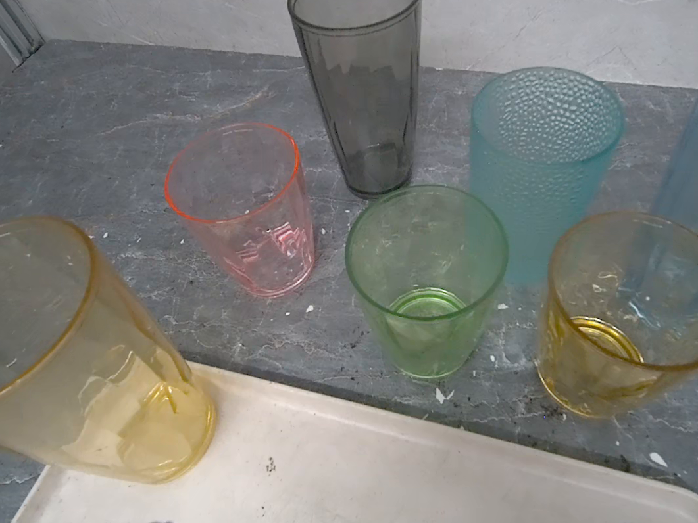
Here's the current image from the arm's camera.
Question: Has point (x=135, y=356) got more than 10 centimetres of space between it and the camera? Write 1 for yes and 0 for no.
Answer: 1

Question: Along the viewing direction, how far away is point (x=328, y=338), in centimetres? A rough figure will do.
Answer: Roughly 31 centimetres

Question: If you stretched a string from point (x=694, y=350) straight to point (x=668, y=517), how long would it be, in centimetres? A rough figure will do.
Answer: Roughly 9 centimetres

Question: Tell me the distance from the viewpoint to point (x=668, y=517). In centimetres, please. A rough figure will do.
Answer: Roughly 20 centimetres

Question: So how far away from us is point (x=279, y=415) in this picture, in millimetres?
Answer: Roughly 278 millimetres

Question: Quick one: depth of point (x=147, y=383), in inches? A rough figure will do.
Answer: Roughly 8 inches

